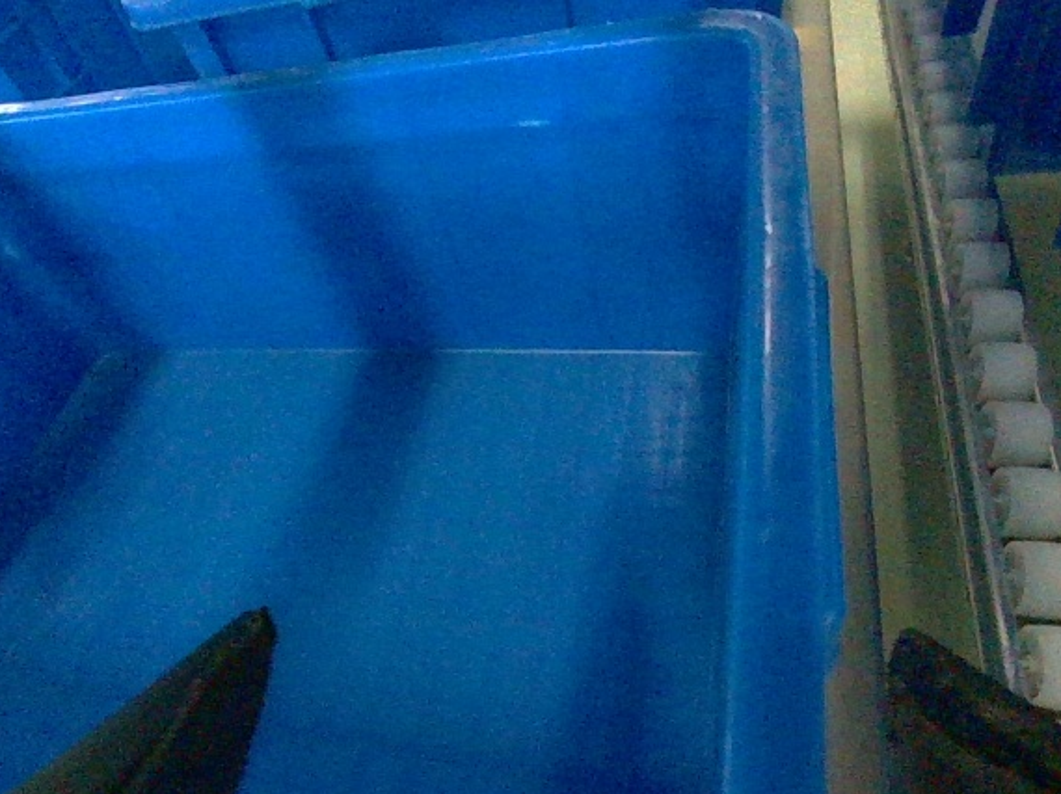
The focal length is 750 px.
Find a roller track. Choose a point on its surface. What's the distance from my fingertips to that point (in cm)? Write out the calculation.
Where the fingertips would meet: pixel (558, 631), depth: about 10.1 cm
Roller track: pixel (1013, 428), depth: about 33.8 cm
Ahead = object depth - fingertip depth = 33.8 - 10.1 = 23.7 cm
Right of the fingertips: about 22.9 cm
Down from the fingertips: about -3.9 cm
Straight-line distance = sqrt(ahead^2 + right^2 + down^2) = sqrt(23.7^2 + 22.9^2 + (-3.9)^2) = 33.2 cm
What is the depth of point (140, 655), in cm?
35.0
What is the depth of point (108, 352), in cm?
48.0
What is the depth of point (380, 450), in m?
0.38
